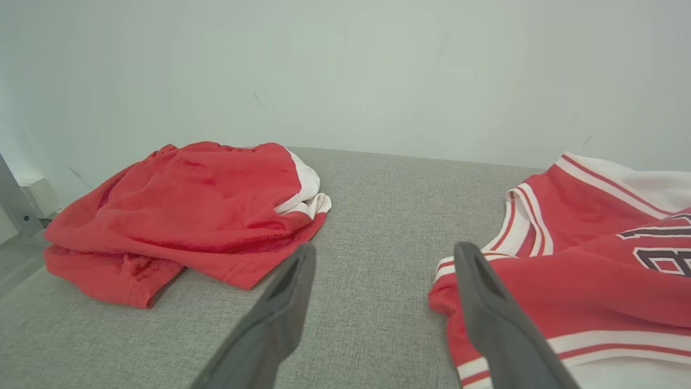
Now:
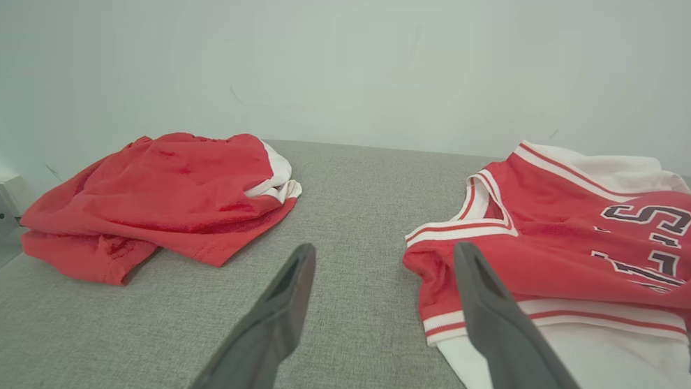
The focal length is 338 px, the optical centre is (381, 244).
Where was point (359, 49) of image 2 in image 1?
[386, 53]
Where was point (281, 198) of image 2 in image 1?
[311, 214]
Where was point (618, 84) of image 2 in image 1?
[657, 91]
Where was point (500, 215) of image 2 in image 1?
[541, 234]
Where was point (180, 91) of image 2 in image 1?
[203, 96]
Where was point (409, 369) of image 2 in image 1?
out of view
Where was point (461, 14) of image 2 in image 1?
[494, 17]
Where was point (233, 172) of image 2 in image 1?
[260, 184]
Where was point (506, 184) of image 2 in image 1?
[547, 199]
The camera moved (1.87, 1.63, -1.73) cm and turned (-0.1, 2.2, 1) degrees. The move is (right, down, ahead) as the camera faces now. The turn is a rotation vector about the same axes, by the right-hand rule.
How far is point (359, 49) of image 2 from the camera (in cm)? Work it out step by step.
Match in image 1: (386, 53)
Lens distortion: small
Without the rotation = (386, 53) rotated by (0.1, -2.2, -1) degrees = (370, 52)
Disparity in x = 370 − 359 = 11 px
Pixels from centre = 370 − 381 = -11 px
Depth = (focal length × move right − pixels from centre × move ahead) ÷ disparity = (338 × 1.87 − (-11) × (-1.73)) ÷ 11 = (632.06 − 19.03) ÷ 11 = 613.03 ÷ 11 = 55.7 cm
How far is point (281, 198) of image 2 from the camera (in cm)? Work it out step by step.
Match in image 1: (311, 214)
Lens distortion: small
Without the rotation = (311, 214) rotated by (0.1, -2.2, -1) degrees = (297, 214)
Disparity in x = 297 − 281 = 16 px
Pixels from centre = 297 − 381 = -84 px
Depth = (focal length × move right − pixels from centre × move ahead) ÷ disparity = (338 × 1.87 − (-84) × (-1.73)) ÷ 16 = (632.06 − 145.32) ÷ 16 = 486.74 ÷ 16 = 30.4 cm
